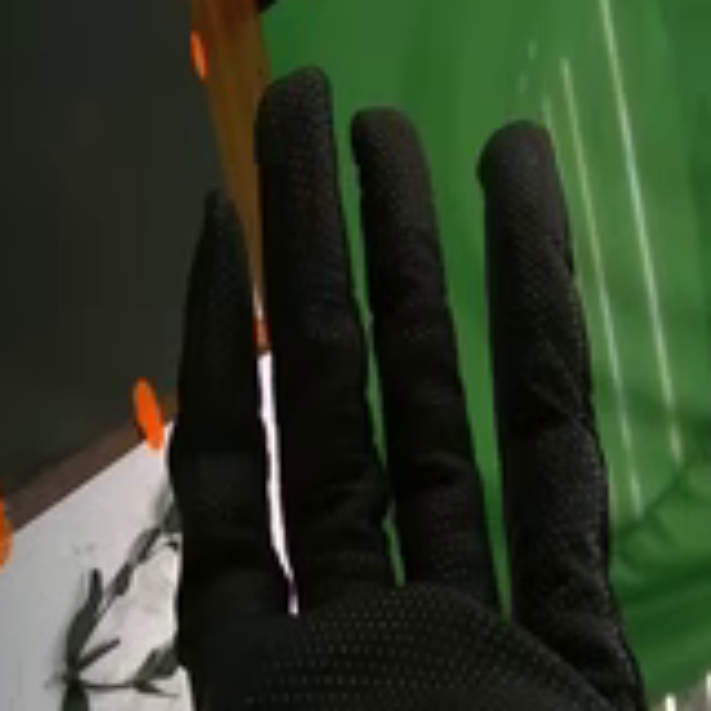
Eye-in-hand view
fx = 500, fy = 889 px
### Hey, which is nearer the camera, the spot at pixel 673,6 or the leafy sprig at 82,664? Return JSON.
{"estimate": "leafy sprig at 82,664"}

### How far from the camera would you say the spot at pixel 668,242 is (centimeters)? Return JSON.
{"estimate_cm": 120.5}

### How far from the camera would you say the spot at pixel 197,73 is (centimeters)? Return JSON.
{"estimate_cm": 35.1}

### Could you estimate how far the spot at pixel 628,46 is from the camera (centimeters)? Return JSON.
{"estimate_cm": 118.9}

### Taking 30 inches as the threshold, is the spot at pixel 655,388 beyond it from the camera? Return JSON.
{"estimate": true}

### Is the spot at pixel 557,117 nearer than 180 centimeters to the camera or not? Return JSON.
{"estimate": true}

